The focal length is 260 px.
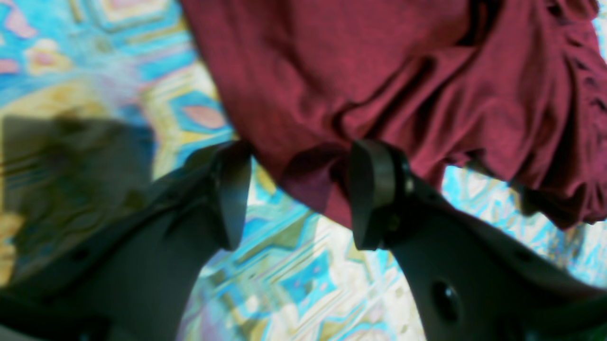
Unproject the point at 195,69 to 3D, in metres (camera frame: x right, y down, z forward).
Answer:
(-0.045, -0.041, 0.102)

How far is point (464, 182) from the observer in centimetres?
19.4

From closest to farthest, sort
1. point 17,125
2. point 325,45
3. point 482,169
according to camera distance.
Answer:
point 17,125 < point 325,45 < point 482,169

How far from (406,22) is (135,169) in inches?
6.26

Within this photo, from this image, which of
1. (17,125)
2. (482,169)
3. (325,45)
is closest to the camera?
(17,125)

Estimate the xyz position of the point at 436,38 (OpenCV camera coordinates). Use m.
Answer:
(0.080, -0.085, 0.160)

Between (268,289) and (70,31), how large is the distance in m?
0.129

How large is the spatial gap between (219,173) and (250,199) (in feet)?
0.132

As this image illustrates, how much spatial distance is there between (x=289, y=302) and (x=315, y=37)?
0.441 ft

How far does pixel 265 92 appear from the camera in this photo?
0.377ft

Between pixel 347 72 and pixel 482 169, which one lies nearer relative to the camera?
pixel 347 72

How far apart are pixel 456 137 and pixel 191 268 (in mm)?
153

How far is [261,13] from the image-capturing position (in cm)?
11.1

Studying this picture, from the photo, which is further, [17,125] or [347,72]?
[347,72]

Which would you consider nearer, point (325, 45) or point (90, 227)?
point (90, 227)

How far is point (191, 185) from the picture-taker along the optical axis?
8.0cm

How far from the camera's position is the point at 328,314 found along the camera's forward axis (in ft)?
0.483

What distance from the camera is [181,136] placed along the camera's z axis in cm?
10.3

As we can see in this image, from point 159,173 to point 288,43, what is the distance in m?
0.079

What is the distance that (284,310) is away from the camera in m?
0.135

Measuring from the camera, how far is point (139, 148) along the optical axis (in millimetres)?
97

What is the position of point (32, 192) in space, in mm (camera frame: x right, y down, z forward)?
(-92, 6, 84)

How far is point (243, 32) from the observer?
0.108 metres
